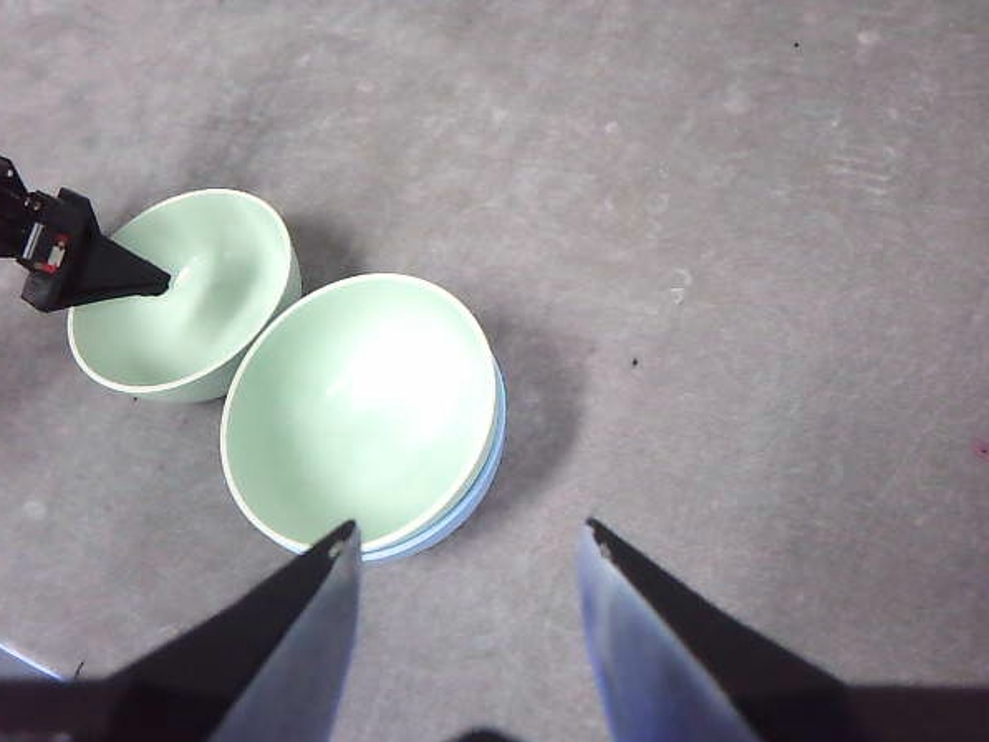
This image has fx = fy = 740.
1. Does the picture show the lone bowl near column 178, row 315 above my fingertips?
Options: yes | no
yes
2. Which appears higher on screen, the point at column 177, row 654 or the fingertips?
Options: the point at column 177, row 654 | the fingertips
the fingertips
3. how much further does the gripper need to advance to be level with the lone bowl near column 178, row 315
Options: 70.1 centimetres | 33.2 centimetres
33.2 centimetres
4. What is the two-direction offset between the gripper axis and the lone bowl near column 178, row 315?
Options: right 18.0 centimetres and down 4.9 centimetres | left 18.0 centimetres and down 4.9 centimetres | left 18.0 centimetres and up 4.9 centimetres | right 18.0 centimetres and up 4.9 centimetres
left 18.0 centimetres and down 4.9 centimetres
